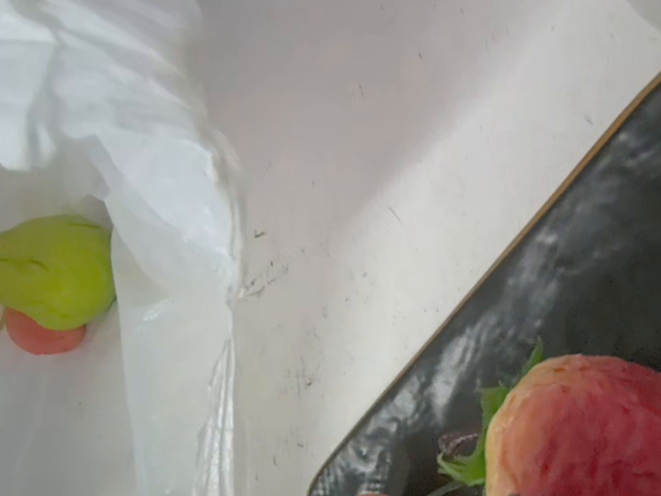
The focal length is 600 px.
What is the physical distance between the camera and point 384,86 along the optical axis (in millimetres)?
243

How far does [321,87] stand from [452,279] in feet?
0.378

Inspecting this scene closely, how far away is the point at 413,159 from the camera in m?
0.224

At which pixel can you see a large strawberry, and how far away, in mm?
(654, 481), 93 mm

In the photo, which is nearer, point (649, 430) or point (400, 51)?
point (649, 430)

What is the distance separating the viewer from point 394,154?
0.763 ft

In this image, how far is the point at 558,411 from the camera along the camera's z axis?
0.105 m

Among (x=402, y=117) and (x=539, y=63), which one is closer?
(x=539, y=63)

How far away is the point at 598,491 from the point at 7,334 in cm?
41.4

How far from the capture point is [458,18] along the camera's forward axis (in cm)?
21.6

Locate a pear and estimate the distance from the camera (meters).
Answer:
[26,273], 0.386 meters

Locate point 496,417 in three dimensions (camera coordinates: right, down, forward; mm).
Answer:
(35, 34, 119)

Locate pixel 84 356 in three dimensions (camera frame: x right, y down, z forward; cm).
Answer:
(-14.8, 6.8, 44.0)

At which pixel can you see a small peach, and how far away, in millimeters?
(43, 335), 421 millimeters

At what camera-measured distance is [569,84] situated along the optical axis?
174 mm

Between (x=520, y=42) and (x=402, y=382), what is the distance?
4.45 inches

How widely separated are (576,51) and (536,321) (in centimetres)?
8.0

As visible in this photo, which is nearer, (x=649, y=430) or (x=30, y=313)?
(x=649, y=430)

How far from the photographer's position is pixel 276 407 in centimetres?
27.2

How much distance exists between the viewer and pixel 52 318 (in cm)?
40.0
